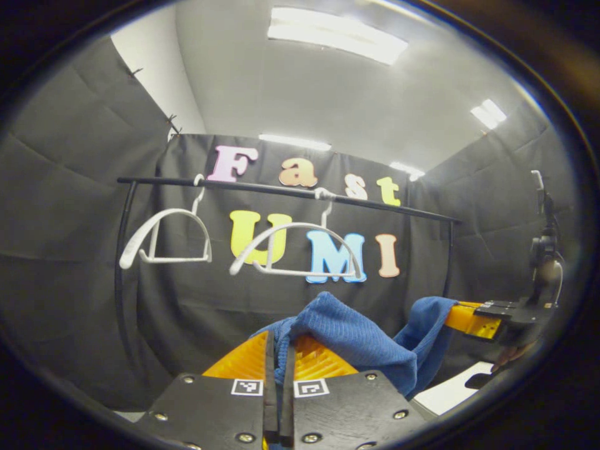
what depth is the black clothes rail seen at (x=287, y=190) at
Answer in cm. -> Depth: 38.8 cm.
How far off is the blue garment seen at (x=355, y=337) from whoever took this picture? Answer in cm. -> The depth is 11.1 cm.
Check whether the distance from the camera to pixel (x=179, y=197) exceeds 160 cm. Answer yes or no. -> No
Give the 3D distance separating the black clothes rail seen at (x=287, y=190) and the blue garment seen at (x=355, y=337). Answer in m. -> approx 0.326 m
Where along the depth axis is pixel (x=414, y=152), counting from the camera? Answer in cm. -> About 265.0 cm.
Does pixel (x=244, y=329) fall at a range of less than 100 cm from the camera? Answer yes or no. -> Yes
